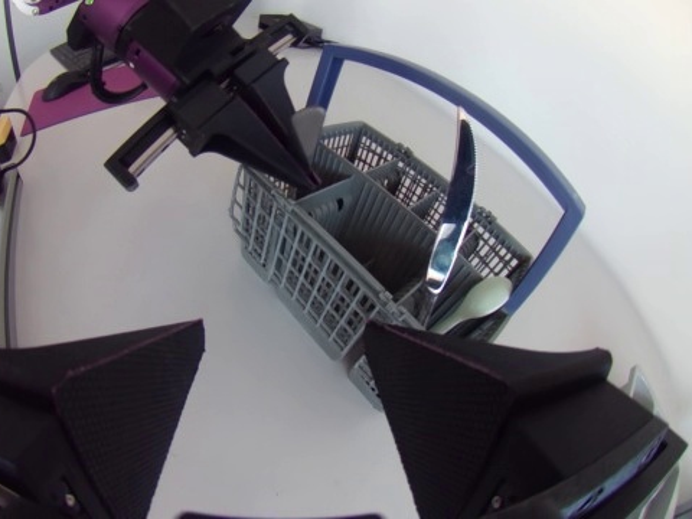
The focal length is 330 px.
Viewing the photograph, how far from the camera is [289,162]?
0.186 metres

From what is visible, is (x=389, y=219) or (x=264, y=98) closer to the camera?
(x=264, y=98)

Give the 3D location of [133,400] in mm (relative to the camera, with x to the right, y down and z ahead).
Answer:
(-45, 32, 56)

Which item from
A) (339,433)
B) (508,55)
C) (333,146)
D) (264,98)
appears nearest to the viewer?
(264,98)

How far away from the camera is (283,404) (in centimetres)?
24.2

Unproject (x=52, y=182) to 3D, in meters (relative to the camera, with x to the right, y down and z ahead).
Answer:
(-0.389, -0.102, 0.300)

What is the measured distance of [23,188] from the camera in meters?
0.278

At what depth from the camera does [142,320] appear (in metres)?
0.245

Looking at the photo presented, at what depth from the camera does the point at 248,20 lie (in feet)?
3.327

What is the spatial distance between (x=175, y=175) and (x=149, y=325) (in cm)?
21.3

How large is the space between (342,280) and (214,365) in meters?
0.133

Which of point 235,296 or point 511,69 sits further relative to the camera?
point 511,69

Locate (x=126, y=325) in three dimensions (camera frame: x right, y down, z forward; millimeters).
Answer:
(-190, 61, 237)

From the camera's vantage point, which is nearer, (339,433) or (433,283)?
(433,283)

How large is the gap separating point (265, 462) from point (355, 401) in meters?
0.090

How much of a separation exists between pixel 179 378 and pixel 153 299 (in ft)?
0.719

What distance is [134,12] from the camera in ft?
0.358

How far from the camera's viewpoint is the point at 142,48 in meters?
0.122

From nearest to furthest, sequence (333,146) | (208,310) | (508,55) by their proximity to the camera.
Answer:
1. (208,310)
2. (333,146)
3. (508,55)

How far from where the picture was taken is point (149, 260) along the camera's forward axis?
283 millimetres

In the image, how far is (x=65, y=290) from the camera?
0.757ft

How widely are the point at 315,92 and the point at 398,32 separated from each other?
707mm

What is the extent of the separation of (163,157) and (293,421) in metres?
0.369
